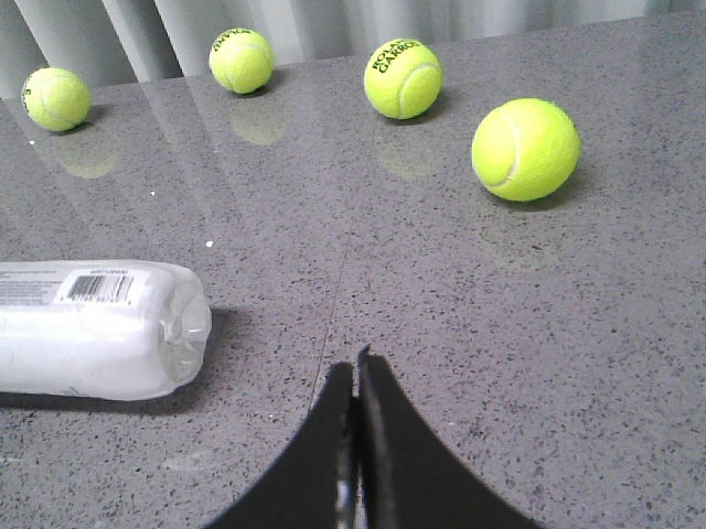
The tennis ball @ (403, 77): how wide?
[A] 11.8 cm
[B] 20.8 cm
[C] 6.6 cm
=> [C] 6.6 cm
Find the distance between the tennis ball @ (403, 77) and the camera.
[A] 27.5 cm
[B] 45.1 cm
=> [B] 45.1 cm
